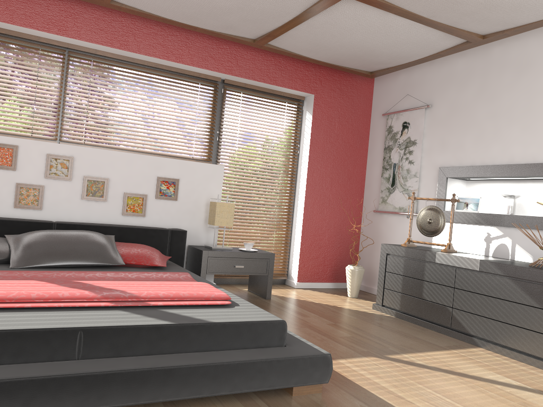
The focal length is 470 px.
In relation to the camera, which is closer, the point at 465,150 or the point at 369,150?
the point at 465,150

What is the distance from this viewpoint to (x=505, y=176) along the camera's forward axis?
3864 millimetres

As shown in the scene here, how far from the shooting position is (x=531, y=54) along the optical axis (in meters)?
3.77

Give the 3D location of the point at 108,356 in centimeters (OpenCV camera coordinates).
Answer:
(-64, 61, 186)

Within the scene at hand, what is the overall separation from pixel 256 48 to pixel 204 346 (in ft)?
11.4

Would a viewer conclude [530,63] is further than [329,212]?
No

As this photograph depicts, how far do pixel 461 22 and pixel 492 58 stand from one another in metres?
0.74

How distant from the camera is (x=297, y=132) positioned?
525cm

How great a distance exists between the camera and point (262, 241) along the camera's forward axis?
507 centimetres

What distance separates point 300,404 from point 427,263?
2.12 m

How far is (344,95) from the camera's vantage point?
5280mm

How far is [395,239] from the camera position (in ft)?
16.2

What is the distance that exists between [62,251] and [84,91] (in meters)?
1.70

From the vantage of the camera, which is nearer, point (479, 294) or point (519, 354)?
point (519, 354)

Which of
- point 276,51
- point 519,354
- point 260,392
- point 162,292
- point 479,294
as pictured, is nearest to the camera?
point 260,392

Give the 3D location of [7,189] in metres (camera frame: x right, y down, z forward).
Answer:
(-2.07, -0.11, 3.68)

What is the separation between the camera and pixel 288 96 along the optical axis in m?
5.12

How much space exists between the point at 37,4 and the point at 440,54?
3.47 m

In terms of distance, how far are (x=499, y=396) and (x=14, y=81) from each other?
416 centimetres

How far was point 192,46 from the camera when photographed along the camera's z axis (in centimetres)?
444

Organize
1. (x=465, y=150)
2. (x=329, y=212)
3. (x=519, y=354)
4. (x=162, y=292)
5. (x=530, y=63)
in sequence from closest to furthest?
(x=162, y=292), (x=519, y=354), (x=530, y=63), (x=465, y=150), (x=329, y=212)

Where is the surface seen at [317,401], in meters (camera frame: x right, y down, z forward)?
(0.20, 0.88, 2.08)

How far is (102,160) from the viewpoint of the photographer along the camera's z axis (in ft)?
13.1
